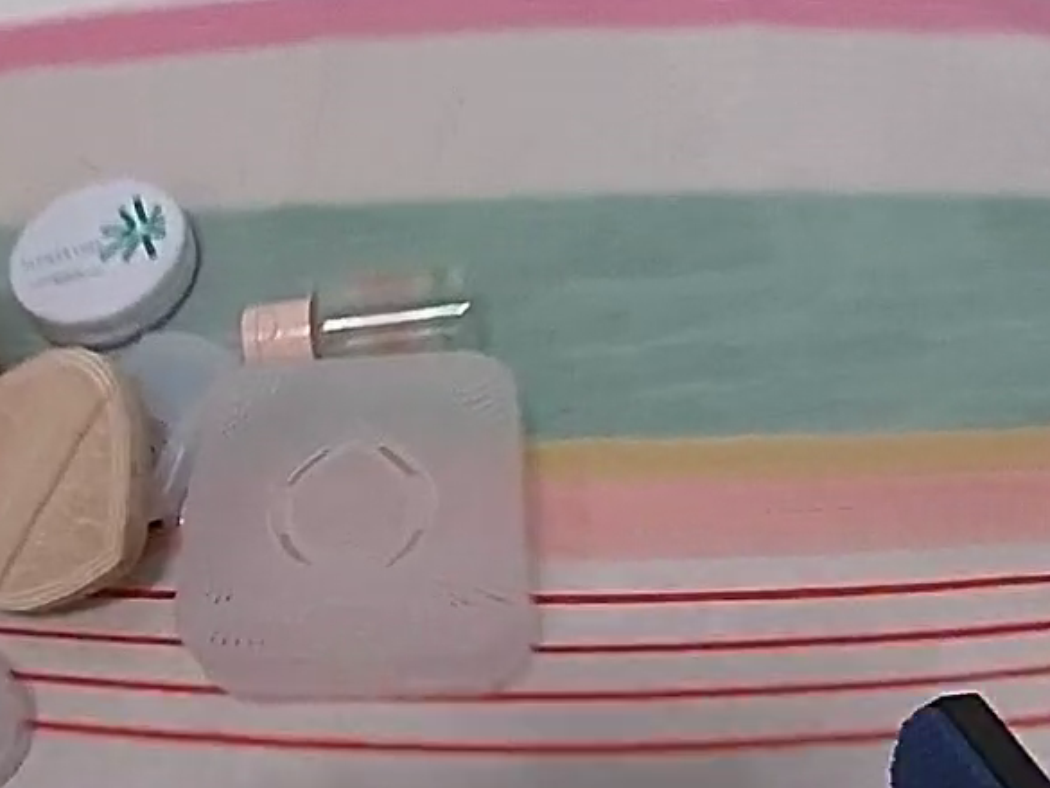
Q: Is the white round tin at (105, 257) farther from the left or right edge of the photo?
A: Right
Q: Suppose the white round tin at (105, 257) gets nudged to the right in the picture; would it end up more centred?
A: Yes
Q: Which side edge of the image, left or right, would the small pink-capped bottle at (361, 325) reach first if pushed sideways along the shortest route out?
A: Left
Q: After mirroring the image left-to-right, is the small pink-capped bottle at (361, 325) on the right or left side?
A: Right
